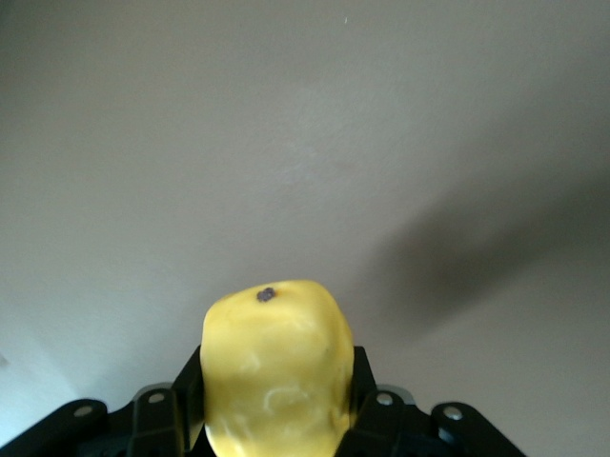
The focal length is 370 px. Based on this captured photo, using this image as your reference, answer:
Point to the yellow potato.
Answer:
(276,371)

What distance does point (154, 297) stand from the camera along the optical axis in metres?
0.370

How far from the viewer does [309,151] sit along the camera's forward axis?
0.286 meters

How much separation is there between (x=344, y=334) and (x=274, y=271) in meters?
0.190

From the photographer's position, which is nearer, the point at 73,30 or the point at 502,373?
the point at 502,373

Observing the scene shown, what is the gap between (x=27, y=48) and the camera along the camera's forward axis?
1.171 ft

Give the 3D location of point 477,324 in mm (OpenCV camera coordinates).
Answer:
(126, 70, 270)

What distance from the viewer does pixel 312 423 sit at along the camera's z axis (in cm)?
12.4

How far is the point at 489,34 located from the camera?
0.752 ft

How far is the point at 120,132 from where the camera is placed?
0.341 meters

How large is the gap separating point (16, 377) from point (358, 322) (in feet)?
1.575

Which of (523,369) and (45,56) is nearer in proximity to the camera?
(523,369)

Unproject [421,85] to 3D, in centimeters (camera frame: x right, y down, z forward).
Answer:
(7.8, -9.8, 24.9)

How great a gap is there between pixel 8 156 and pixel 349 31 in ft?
1.278

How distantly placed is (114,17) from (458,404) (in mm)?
379

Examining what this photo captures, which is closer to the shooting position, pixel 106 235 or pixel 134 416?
pixel 134 416

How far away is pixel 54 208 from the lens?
0.392 metres

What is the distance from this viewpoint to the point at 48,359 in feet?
1.489
